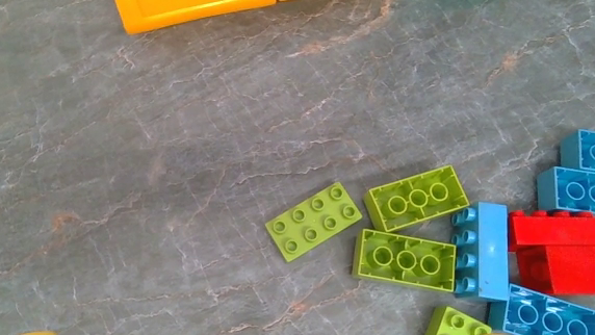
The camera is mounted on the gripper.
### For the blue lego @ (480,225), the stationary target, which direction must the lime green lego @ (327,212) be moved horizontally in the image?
right

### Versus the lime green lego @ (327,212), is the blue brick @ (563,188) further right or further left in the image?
right

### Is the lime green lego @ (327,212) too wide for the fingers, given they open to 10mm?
yes

